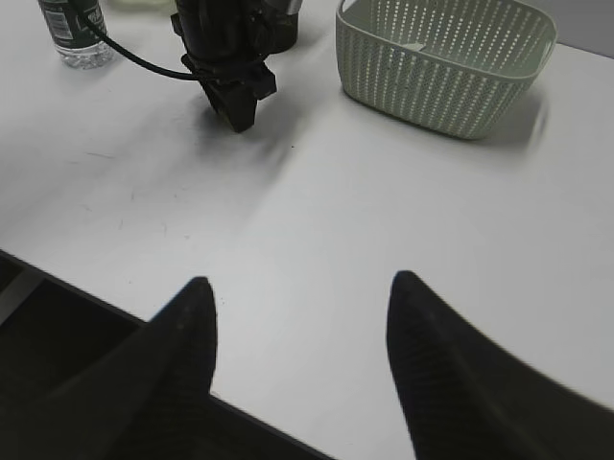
Tell me how far into the scene the spot at x=74, y=369 sits, measured from the camera. No need to be exact.
About 107 centimeters
Roughly how much farther back than the spot at x=269, y=427 is the spot at x=222, y=212? No need to be exact.
About 10 centimeters
As seen in the photo, which lies farther from the camera: the spot at x=84, y=326 or the spot at x=537, y=345?
The spot at x=84, y=326
